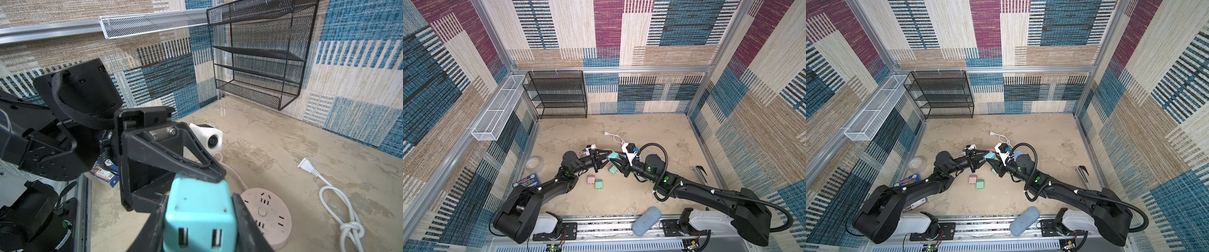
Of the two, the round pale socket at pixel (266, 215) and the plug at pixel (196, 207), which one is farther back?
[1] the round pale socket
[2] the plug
1
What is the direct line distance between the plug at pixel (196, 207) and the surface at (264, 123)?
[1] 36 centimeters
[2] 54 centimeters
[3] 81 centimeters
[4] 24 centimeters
2
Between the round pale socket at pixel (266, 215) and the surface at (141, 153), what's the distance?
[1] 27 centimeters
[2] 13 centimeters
1
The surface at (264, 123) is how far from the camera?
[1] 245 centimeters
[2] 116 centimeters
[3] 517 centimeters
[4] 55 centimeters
4
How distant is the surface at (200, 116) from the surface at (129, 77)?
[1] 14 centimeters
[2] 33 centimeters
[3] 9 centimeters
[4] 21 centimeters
2
